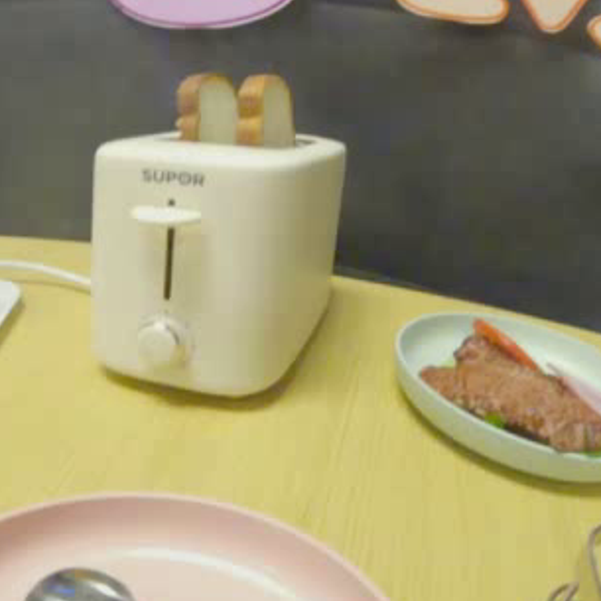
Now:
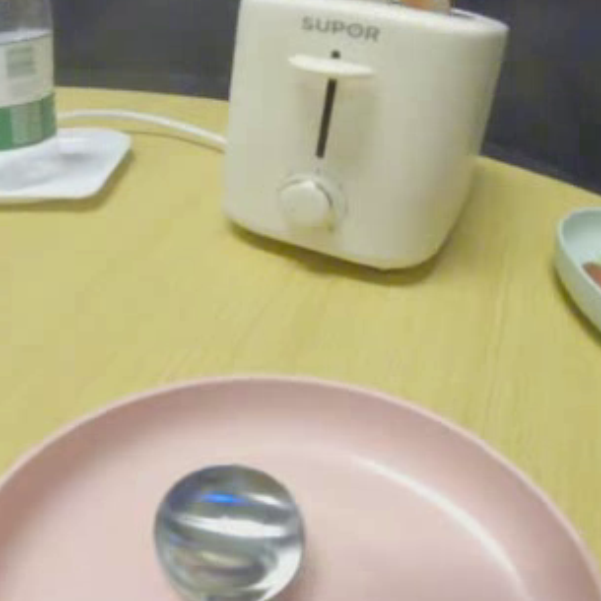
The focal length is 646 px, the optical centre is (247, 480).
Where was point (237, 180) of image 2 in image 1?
[102, 325]
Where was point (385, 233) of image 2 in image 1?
[229, 364]
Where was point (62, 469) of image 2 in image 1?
out of view
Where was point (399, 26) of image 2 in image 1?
[225, 169]
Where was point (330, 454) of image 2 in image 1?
[171, 554]
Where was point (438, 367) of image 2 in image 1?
[277, 475]
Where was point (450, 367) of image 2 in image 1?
[288, 474]
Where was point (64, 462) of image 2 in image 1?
out of view
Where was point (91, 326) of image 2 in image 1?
out of view
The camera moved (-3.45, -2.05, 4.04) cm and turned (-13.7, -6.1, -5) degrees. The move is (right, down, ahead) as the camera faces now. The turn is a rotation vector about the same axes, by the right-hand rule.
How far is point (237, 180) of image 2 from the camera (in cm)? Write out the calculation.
In image 1: (102, 325)
Lens distortion: too large to triangulate
Depth by eye ≈ 31.9 cm
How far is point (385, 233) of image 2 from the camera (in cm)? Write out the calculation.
In image 1: (229, 364)
Lens distortion: too large to triangulate
Depth by eye ≈ 30.6 cm
